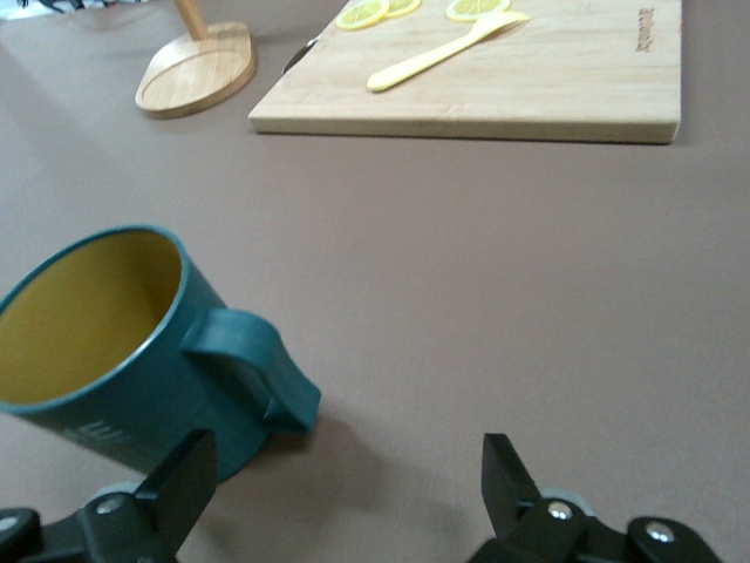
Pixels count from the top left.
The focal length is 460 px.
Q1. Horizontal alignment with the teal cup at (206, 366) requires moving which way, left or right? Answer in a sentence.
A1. In the photo, the teal cup at (206, 366) is found to the left of the gripper.

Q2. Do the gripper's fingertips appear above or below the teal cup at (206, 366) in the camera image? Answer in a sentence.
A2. In the camera image, the gripper's fingertips are below the teal cup at (206, 366).

